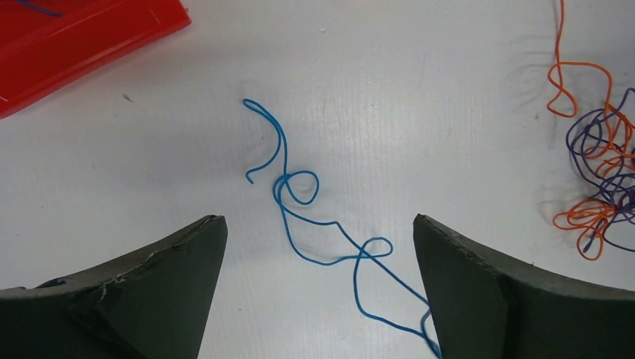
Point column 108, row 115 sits 0.20 meters from the camera.
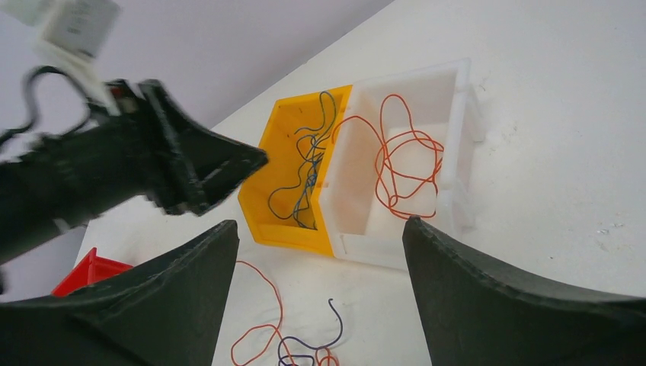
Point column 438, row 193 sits 0.25 meters from the camera.
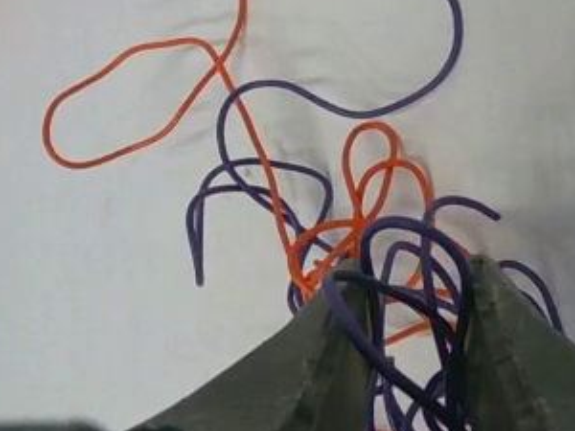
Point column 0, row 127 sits 0.37 meters from the camera.
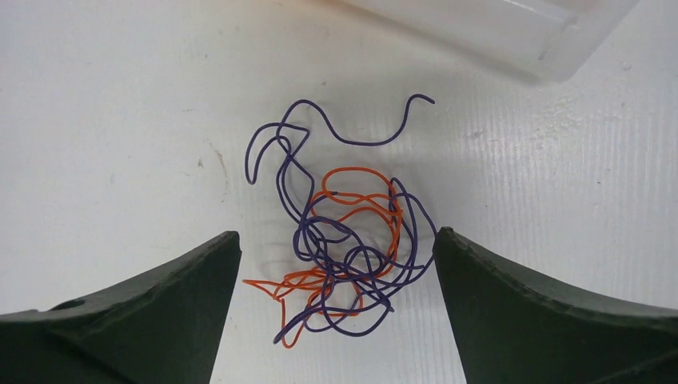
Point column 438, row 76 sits 0.19 meters from the camera.
